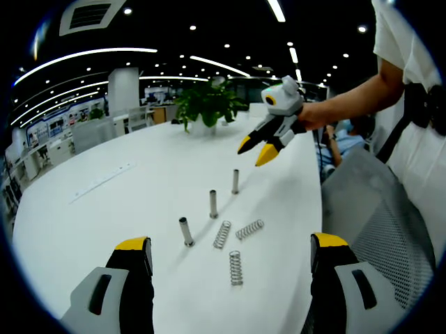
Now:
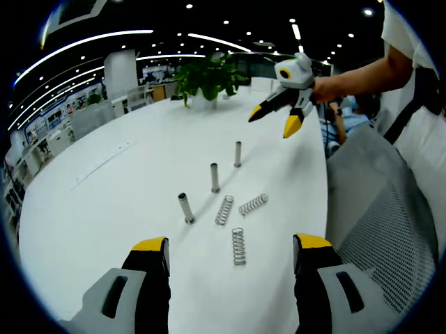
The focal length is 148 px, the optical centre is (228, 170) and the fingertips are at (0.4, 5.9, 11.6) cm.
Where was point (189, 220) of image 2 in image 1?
[189, 243]
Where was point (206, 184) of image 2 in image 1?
[205, 209]
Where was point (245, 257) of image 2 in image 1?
[242, 277]
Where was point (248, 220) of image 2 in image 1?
[245, 244]
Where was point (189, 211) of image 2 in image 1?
[188, 234]
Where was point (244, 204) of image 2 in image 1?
[241, 229]
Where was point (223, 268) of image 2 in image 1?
[221, 288]
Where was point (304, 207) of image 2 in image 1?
[298, 230]
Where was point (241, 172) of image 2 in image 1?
[238, 199]
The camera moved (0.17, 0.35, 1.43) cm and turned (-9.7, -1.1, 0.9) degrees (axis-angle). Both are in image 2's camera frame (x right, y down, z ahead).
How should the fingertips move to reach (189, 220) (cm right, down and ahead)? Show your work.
Match in image 1: (189, 243)
Lens distortion: too large to triangulate
Estimated depth ~ 20.8 cm
Right of the camera ~ -5.8 cm
Down from the camera ~ 7.7 cm
Offset = (right, down, depth) - fingertips = (-5.8, 7.7, 20.8) - (0.4, 5.9, 11.6) = (-6.2, 1.8, 9.2) cm
Is that point where the fingertips would close? no
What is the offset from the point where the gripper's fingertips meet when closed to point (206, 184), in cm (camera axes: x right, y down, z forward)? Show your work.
Match in image 1: (205, 209)
Lens distortion: small
With the camera's turn undone = (205, 209) rotated by (9.7, 1.1, -0.9) degrees = (209, 183)
Parallax in x = 209 - 206 = 3 px, too small to triangulate
Estimated depth ~ 28.2 cm
Right of the camera = (x - centre x) * depth / focal length = (206 - 228) * 28.2 / 148 = -4.2 cm
Down from the camera = (y - centre y) * depth / focal length = (184 - 170) * 28.2 / 148 = 2.7 cm
Offset = (right, down, depth) - fingertips = (-4.2, 2.7, 28.2) - (0.4, 5.9, 11.6) = (-4.6, -3.2, 16.6) cm
Is that point where the fingertips would close? no
